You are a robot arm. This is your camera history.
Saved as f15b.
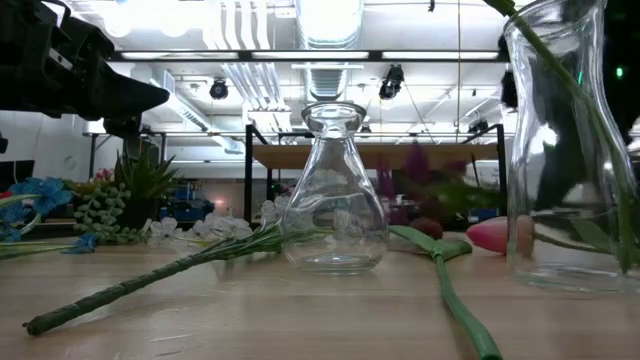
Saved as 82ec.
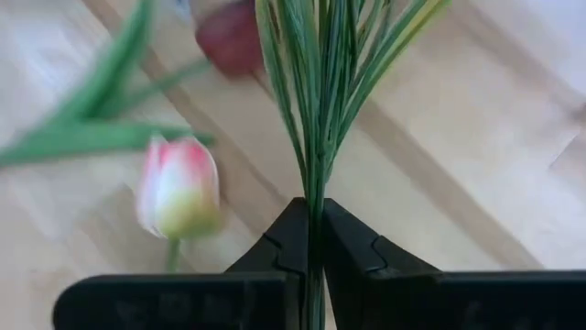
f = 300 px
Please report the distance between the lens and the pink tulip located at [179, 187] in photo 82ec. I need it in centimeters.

12.7 centimetres

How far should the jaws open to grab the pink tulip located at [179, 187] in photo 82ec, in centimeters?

3.4 centimetres

